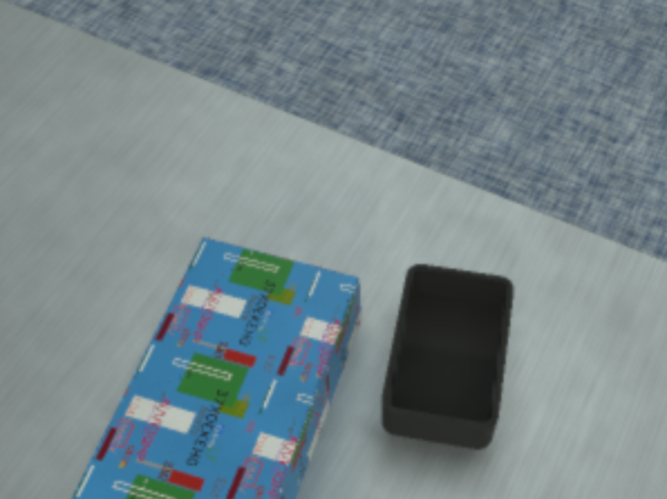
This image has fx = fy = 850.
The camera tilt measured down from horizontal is 56°.
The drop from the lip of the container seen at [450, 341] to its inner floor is 20 millimetres.
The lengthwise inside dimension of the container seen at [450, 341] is 65 millimetres.
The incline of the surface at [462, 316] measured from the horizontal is 0°.
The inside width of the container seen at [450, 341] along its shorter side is 41 millimetres.
